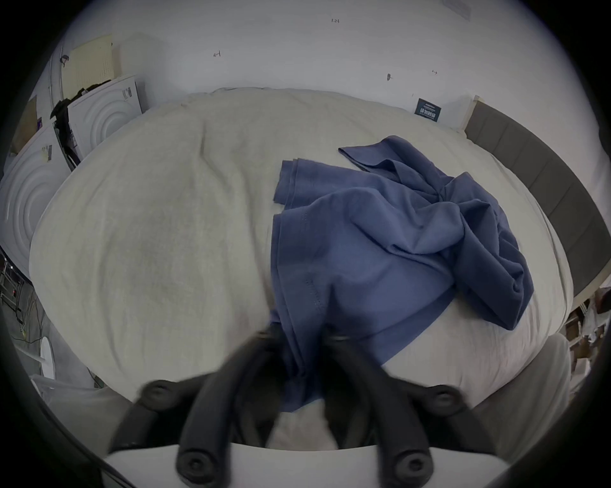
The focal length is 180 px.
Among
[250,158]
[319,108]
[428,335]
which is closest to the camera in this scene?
[428,335]

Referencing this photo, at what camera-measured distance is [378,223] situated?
0.145 metres

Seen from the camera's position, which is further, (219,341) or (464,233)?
(464,233)

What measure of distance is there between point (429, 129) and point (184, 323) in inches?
33.53

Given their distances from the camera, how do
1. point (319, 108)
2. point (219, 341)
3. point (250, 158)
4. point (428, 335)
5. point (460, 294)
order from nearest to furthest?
point (219, 341) < point (428, 335) < point (460, 294) < point (250, 158) < point (319, 108)

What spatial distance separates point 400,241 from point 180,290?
7.28 inches

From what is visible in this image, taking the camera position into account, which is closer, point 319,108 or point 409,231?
point 409,231

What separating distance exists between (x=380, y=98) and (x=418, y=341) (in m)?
1.181

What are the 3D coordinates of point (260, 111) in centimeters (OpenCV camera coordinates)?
(-11.0, -32.8, 35.6)

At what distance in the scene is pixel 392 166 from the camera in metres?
0.218

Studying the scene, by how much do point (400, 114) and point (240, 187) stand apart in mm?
762

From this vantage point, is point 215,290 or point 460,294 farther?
point 460,294

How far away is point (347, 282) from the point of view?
0.419 ft

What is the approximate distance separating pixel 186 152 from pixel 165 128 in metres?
0.236

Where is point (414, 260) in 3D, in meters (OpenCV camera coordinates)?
(0.100, 0.014, 0.148)

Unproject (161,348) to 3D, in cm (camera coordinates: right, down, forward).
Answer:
(-10.5, 7.5, 9.0)

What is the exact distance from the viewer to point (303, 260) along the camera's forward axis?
0.136 m

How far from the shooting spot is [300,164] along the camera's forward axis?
0.193m

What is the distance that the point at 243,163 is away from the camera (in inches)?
8.24

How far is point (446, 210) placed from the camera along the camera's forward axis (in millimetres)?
144

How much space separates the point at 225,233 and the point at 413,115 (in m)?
1.066

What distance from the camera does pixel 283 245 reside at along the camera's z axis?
140 mm

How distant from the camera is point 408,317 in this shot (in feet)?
0.417
